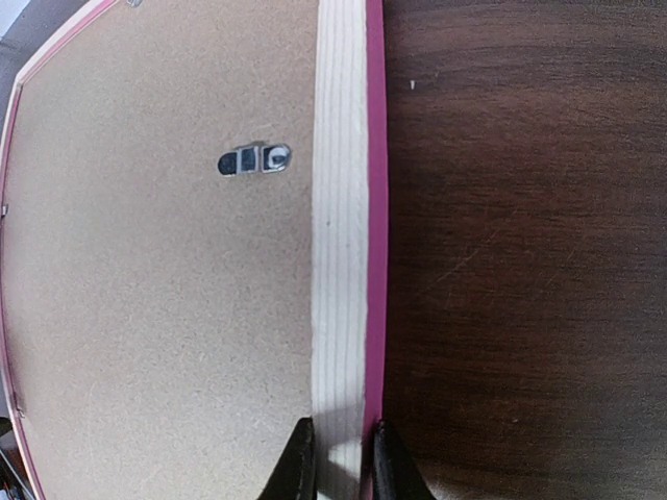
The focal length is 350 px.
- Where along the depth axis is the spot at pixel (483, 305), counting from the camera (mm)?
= 88
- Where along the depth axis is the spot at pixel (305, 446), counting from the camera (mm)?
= 76
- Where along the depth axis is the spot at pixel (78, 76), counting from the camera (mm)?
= 171
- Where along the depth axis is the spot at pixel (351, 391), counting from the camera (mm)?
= 85
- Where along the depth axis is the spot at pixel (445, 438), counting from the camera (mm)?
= 90
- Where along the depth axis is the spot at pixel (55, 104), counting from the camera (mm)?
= 181
